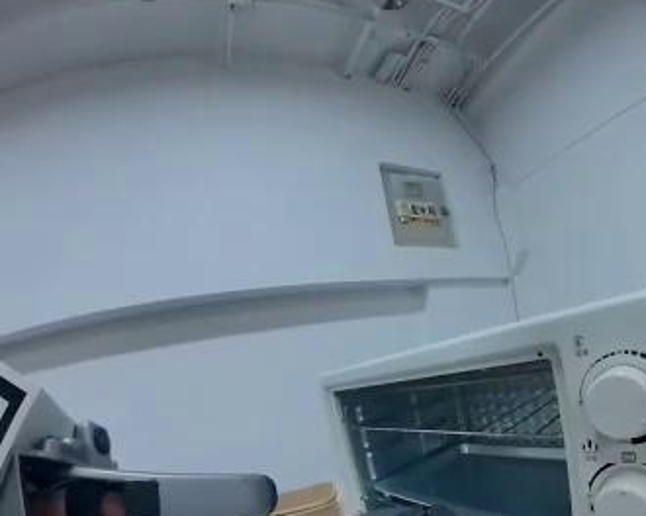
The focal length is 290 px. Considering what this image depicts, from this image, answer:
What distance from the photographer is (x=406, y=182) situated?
71.01 inches

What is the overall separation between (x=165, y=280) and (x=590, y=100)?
228.2 centimetres

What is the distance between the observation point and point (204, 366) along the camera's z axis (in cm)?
124.4

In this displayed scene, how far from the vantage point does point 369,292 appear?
1.548 m

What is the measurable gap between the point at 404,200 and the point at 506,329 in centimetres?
166.1

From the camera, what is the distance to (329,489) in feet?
1.556

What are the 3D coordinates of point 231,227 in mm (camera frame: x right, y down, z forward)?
(-401, -140, 1422)

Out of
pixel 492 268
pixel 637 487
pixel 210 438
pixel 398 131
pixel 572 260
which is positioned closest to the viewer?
pixel 637 487

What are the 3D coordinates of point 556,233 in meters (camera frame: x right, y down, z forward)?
(1.303, -0.236, 1.407)

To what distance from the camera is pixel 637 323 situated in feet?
0.285

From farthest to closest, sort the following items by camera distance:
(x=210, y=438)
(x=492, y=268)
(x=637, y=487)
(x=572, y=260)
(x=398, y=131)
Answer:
(x=398, y=131)
(x=492, y=268)
(x=572, y=260)
(x=210, y=438)
(x=637, y=487)

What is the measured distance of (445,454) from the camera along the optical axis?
38.8cm

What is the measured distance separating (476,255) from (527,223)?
0.415m

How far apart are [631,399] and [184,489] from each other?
0.696ft

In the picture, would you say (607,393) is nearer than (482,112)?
Yes

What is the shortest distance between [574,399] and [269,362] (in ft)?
4.298

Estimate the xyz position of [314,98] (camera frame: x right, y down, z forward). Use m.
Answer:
(-0.096, -0.968, 1.889)

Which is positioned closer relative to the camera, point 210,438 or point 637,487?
point 637,487

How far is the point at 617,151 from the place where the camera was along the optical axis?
1.085m

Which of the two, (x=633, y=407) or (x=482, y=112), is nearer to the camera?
(x=633, y=407)

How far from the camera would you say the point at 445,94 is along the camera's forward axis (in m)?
2.240

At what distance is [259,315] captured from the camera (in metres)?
1.388

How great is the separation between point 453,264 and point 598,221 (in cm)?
84.9
